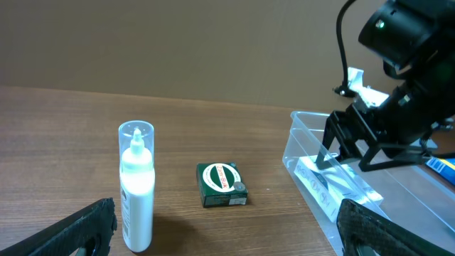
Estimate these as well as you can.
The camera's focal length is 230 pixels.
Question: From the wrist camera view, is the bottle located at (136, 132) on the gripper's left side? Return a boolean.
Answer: True

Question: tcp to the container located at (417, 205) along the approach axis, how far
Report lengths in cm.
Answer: 16.4

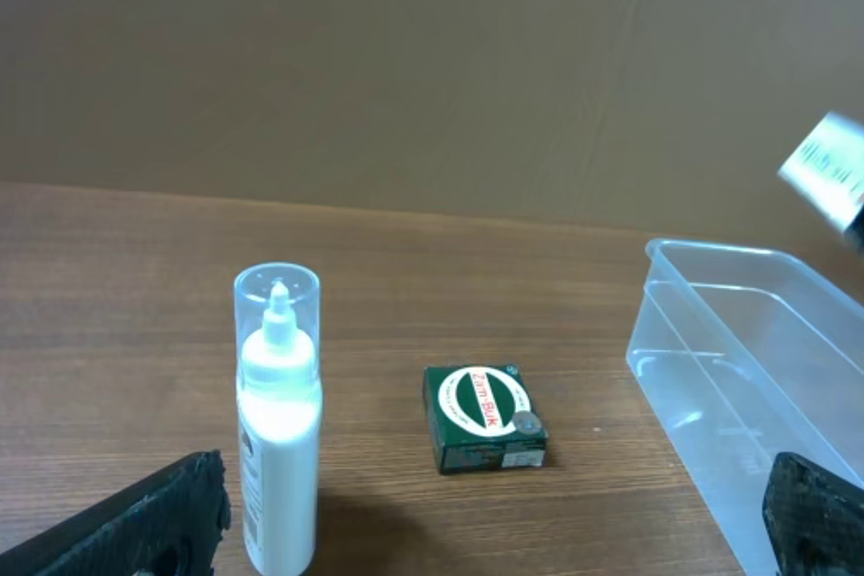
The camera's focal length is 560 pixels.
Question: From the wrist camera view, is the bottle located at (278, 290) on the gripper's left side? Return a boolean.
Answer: True

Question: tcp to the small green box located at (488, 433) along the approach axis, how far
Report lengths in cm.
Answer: 17.5

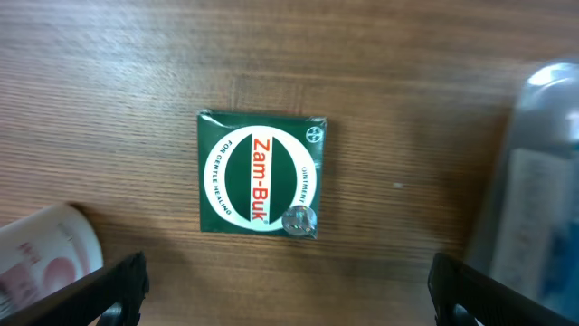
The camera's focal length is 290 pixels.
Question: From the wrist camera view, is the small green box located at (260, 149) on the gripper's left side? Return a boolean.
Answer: True

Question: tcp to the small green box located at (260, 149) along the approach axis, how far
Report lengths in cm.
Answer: 6.2

